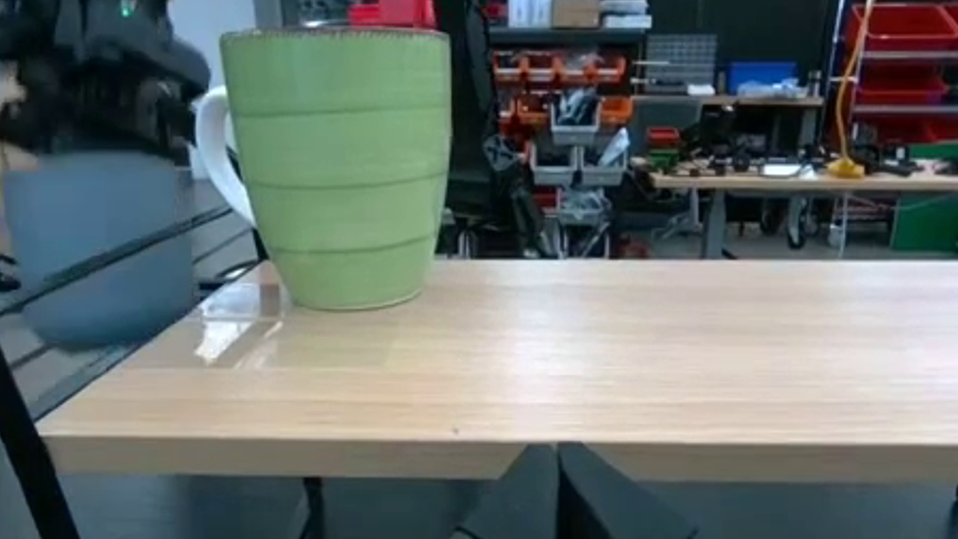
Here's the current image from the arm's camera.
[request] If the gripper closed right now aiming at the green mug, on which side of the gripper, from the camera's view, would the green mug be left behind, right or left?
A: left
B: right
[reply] A: left
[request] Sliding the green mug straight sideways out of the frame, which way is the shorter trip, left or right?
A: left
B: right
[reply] A: left
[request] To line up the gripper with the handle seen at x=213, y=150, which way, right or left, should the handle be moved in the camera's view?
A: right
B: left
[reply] A: right
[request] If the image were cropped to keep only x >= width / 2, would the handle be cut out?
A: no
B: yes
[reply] B: yes
